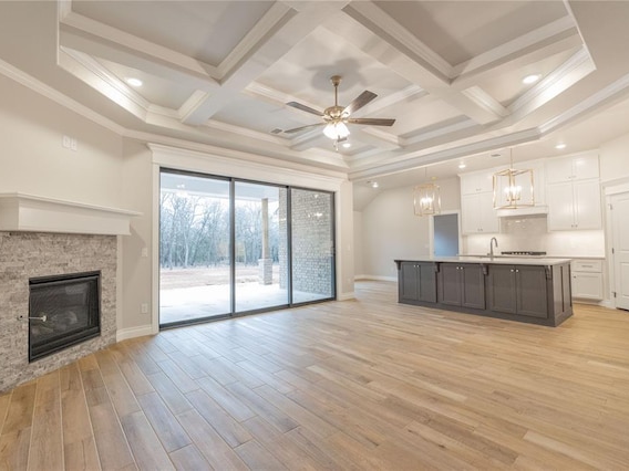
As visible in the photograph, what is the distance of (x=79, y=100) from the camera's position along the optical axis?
11.6ft

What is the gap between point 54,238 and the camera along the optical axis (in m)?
3.39

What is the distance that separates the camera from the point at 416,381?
9.44 ft

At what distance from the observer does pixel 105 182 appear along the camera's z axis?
409 centimetres

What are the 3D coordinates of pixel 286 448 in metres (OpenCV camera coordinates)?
(-0.18, 1.33, 1.98)

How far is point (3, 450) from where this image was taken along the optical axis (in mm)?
1995

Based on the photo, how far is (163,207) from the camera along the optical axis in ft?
16.0

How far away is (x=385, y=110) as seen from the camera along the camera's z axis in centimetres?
430

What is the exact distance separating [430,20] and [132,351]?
4.65 metres

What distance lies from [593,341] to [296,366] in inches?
146

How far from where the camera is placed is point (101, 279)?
3.99 m

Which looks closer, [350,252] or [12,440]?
[12,440]

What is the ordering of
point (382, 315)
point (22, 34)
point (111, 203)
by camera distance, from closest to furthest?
1. point (22, 34)
2. point (111, 203)
3. point (382, 315)

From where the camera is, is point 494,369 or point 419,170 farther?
point 419,170

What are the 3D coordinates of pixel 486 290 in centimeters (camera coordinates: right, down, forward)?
(288, 92, 530)

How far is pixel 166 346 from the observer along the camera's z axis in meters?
3.97

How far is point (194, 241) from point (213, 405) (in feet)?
10.4

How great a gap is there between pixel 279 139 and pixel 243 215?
1.47m

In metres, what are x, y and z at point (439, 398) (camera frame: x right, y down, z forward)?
(1.01, 1.33, 2.57)

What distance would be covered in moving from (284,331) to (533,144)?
523 centimetres

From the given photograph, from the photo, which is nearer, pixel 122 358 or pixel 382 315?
pixel 122 358

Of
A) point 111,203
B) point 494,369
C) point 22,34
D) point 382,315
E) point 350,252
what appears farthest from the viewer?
point 350,252

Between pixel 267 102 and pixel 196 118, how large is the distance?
106cm
